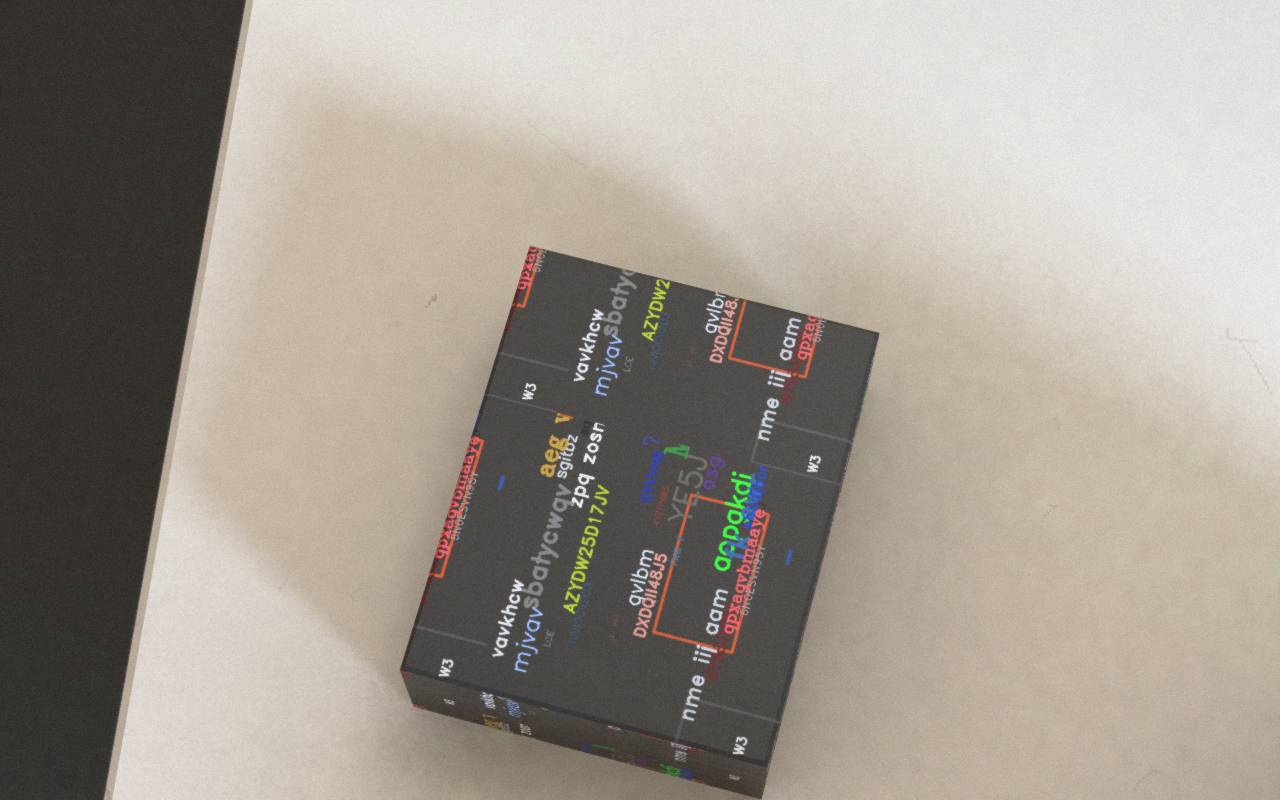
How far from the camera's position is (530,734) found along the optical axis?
1.635 ft

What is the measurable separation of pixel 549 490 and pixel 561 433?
1.1cm

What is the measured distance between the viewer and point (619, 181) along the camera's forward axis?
0.54 m

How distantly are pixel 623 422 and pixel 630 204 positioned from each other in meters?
0.06

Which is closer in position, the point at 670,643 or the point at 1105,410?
the point at 670,643

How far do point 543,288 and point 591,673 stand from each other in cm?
7.3

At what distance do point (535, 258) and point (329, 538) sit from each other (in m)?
0.07

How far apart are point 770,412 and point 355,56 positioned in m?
0.12

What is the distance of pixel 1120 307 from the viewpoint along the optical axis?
53.0 centimetres

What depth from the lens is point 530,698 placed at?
0.47m

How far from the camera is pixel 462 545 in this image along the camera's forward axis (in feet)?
1.58

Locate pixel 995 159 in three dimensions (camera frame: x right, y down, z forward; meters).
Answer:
(0.071, -0.048, 0.541)

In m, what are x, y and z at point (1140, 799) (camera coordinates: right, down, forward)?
(0.092, 0.073, 0.498)

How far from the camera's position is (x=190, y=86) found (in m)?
1.59

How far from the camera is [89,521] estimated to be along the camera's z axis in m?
1.51

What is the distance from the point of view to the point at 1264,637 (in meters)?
0.51

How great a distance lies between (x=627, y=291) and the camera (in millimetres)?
499

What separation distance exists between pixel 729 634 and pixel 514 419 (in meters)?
0.06

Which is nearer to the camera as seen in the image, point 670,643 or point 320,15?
point 670,643

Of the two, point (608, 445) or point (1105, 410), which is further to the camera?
point (1105, 410)

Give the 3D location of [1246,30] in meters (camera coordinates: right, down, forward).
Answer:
(0.123, -0.075, 0.550)
